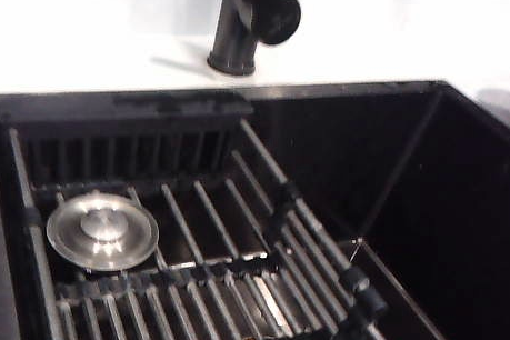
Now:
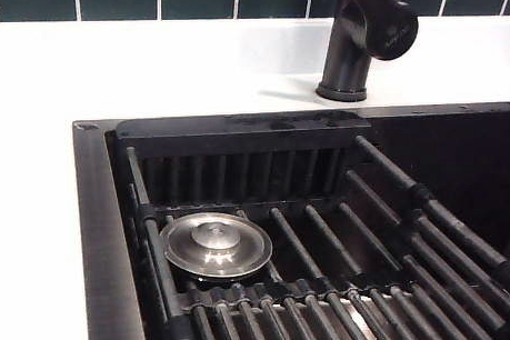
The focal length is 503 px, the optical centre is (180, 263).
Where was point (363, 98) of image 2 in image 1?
[252, 71]
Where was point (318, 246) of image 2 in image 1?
[204, 223]
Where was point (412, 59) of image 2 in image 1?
[301, 26]
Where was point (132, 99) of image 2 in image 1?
[16, 61]
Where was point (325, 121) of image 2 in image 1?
[211, 103]
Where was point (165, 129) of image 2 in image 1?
[50, 109]
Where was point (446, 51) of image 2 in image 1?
[332, 19]
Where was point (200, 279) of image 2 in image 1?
[88, 270]
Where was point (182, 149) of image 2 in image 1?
[69, 131]
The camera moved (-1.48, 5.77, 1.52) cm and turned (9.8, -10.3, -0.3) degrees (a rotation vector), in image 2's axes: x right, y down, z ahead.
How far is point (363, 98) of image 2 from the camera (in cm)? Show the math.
Match in image 1: (252, 71)
Lens distortion: small
Corrected for the turn = (252, 71) rotated by (-9.8, 10.3, 0.3) degrees = (343, 159)
Disparity in y = 159 - 98 = 61 px
Pixels from centre = 159 - 263 = -104 px
Depth = (focal length × move down - pixels from centre × move ahead) / disparity = (503 × 5.77 - (-104) × 1.52) / 61 = (2902.31 - (-158.08)) / 61 = 3060.39 / 61 = 50.2 cm
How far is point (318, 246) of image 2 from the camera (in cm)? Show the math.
Match in image 1: (204, 223)
Lens distortion: small
Corrected for the turn = (204, 223) rotated by (-9.8, 10.3, 0.3) degrees = (297, 310)
Disparity in y = 310 - 246 = 64 px
Pixels from centre = 310 - 263 = 47 px
Depth = (focal length × move down - pixels from centre × move ahead) / disparity = (503 × 5.77 - 47 × 1.52) / 64 = (2902.31 - 71.44) / 64 = 2830.87 / 64 = 44.2 cm
